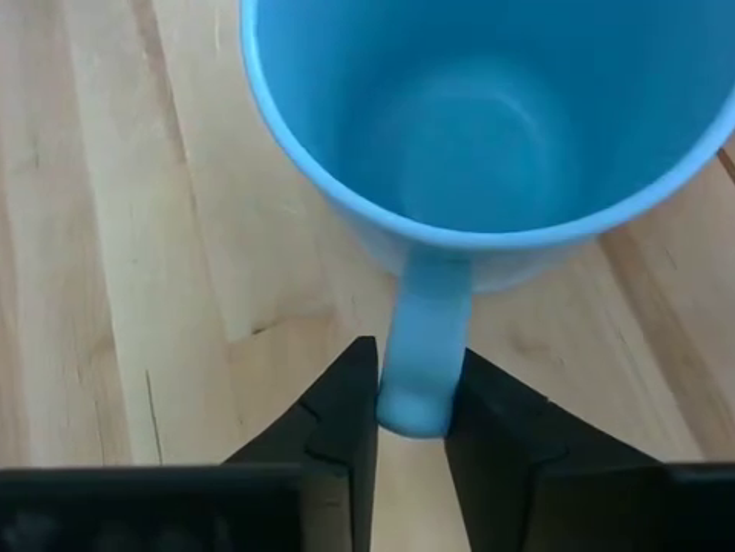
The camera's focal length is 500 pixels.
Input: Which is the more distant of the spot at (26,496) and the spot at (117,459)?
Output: the spot at (117,459)
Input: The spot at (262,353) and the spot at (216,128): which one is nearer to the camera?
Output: the spot at (262,353)
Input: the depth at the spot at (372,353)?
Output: 9.6cm
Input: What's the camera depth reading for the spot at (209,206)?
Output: 20.0cm
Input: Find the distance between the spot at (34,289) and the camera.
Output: 21.3cm
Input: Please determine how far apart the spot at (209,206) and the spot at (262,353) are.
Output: 6.4cm
